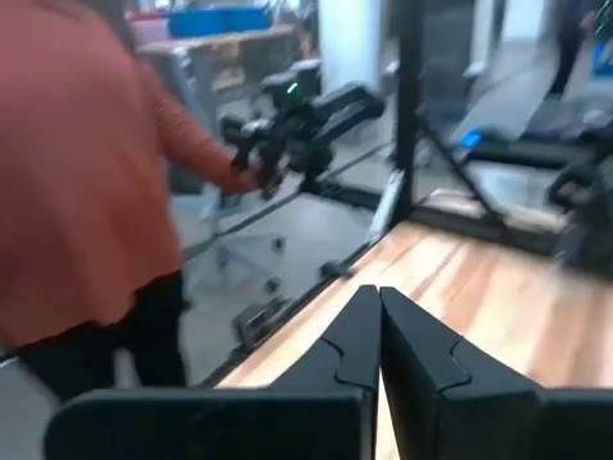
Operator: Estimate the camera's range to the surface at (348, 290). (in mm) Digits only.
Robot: 714
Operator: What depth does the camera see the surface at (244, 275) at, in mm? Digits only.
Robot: 1981
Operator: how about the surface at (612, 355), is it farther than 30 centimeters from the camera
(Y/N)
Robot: Y
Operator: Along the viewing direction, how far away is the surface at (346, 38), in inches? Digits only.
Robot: 136
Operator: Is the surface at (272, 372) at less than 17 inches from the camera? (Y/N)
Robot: N
